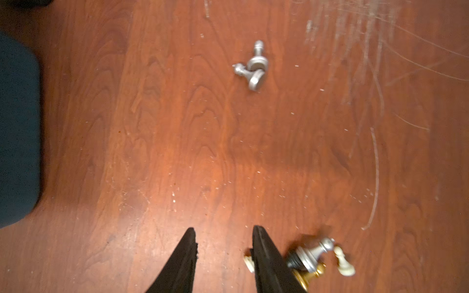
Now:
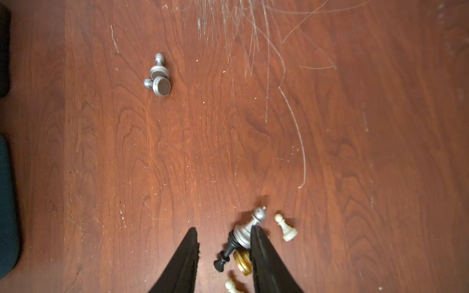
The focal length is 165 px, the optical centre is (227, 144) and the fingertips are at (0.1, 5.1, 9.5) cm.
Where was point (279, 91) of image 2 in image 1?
[370, 132]
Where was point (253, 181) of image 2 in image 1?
[321, 209]
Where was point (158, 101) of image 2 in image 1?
[242, 92]
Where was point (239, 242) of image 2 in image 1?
[304, 264]
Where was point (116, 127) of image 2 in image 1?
[187, 102]
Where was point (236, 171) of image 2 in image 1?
[307, 194]
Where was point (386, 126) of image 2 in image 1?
[453, 201]
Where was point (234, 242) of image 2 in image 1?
[297, 262]
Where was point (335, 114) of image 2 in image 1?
[414, 174]
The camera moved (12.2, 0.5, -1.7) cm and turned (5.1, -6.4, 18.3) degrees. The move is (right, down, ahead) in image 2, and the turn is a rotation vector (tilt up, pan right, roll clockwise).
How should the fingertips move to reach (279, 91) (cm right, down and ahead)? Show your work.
Match in image 1: (370, 132)
Lens distortion: small
Without the rotation = (370, 132) rotated by (-5.1, 6.4, -18.3) degrees = (393, 94)
Shift in x = 393 − 279 = 114 px
Pixels from centre = 393 − 227 = 166 px
Depth = (focal length × move right − pixels from centre × move ahead) ÷ shift = (165 × 12.2 − 166 × (-1.7)) ÷ 114 = (2013 − (-282.2)) ÷ 114 = 2295.2 ÷ 114 = 20.1 cm
Right of the camera ≈ 6.5 cm
Down from the camera ≈ -6.0 cm
Offset = (right, down, depth) − fingertips = (6.5, -6.0, 20.1) − (0.1, 5.1, 9.5) = (6.4, -11.1, 10.6) cm
Is that point where the fingertips would close? no
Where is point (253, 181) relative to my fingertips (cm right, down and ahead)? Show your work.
Match in image 1: (321, 209)
Lens distortion: small
Without the rotation = (321, 209) rotated by (-5.1, 6.4, -18.3) degrees = (371, 192)
Shift in x = 371 − 253 = 118 px
Pixels from centre = 371 − 227 = 144 px
Depth = (focal length × move right − pixels from centre × move ahead) ÷ shift = (165 × 12.2 − 144 × (-1.7)) ÷ 118 = (2013 − (-244.8)) ÷ 118 = 2257.8 ÷ 118 = 19.1 cm
Right of the camera ≈ 3.1 cm
Down from the camera ≈ 4.1 cm
Offset = (right, down, depth) − fingertips = (3.1, 4.1, 19.1) − (0.1, 5.1, 9.5) = (3.0, -1.0, 9.6) cm
Is that point where the fingertips would close? no
